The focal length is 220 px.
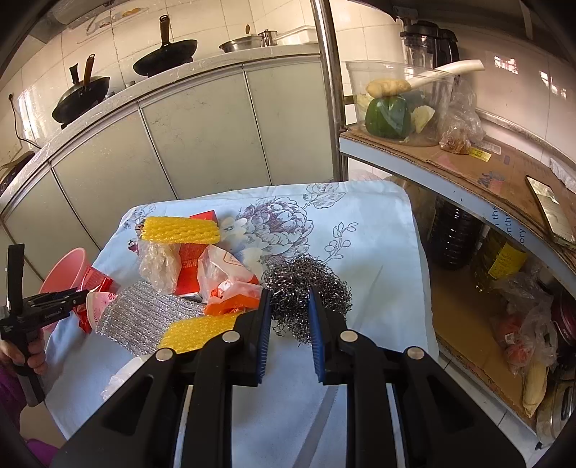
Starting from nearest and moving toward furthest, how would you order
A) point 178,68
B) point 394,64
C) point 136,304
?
1. point 136,304
2. point 394,64
3. point 178,68

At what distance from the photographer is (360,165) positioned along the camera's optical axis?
963 millimetres

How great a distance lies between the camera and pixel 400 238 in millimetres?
222

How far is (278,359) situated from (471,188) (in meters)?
0.332

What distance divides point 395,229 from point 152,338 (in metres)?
0.279

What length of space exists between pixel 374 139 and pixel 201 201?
1.102ft

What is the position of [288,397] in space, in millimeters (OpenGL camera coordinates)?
(0, -122, -137)

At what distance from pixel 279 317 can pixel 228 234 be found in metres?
0.182

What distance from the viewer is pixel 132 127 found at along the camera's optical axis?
1.741 ft

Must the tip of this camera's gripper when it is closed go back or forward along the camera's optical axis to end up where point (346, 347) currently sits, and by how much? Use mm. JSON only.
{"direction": "back", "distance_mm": 58}

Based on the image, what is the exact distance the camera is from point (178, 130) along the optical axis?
0.636 m

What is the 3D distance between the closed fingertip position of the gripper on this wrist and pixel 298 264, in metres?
0.032

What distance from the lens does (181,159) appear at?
0.699 metres

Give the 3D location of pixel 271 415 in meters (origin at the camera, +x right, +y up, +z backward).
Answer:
(-0.013, -0.134, -0.127)

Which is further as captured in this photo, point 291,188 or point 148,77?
point 148,77

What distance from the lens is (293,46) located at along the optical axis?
2.135 ft

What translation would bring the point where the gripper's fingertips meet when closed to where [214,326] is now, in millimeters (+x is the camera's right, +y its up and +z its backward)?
(-61, -34, -30)

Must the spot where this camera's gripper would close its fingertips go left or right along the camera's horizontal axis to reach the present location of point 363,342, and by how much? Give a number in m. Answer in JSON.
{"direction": "right", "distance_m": 0.026}

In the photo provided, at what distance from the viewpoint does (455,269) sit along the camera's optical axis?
1.866 feet

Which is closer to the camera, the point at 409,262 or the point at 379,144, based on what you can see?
the point at 409,262

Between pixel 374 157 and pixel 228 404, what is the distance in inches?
17.11

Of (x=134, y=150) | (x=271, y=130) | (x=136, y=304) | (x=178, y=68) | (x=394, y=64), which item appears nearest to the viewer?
(x=136, y=304)

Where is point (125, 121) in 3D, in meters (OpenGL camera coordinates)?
(-0.537, 0.381, -0.507)

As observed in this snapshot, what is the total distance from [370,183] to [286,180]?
755mm

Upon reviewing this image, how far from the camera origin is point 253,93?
0.708m

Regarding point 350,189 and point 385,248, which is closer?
point 385,248

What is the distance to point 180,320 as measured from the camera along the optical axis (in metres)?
0.170
